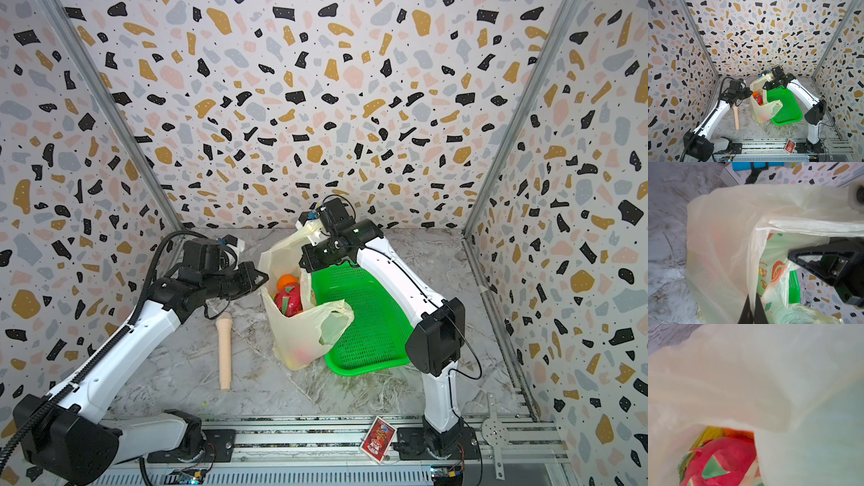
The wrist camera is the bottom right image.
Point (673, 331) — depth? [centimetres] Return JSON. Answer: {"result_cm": 43.4}
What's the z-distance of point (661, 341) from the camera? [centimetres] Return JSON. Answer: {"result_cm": 43.3}
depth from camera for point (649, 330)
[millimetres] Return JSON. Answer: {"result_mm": 449}
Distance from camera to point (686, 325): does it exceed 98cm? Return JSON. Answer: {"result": false}
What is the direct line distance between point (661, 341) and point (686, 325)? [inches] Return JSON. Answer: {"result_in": 2.8}
